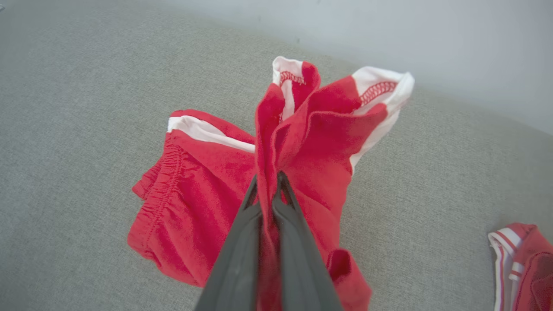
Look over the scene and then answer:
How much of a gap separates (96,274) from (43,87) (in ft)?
0.835

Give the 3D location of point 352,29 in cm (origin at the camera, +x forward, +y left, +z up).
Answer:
(38.3, -13.9, 26.3)

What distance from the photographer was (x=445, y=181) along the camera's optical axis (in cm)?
22.7

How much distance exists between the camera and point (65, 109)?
0.243 metres

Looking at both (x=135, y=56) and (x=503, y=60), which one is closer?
(x=135, y=56)

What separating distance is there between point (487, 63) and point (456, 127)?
20.0 cm

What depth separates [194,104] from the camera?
0.249 m

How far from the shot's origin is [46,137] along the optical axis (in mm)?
230

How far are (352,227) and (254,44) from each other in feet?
0.928

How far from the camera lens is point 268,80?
0.899 ft

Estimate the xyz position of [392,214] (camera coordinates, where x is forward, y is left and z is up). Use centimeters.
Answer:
(20.9, -11.6, -4.2)

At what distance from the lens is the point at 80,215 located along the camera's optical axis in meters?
0.203

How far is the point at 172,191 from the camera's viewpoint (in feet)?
0.572

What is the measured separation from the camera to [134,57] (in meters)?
0.278

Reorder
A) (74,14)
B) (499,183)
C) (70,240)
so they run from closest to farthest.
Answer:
(70,240) < (499,183) < (74,14)

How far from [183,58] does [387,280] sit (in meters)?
0.351

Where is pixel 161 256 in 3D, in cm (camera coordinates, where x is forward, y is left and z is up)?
(16.4, 9.0, -6.7)

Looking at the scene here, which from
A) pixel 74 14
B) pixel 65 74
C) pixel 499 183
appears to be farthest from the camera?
pixel 74 14

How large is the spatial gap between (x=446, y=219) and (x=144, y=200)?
30.1 cm

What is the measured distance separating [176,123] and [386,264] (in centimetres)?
23.3

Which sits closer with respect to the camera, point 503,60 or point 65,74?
point 65,74

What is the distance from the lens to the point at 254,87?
0.265 meters

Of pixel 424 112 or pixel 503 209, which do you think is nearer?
pixel 503 209
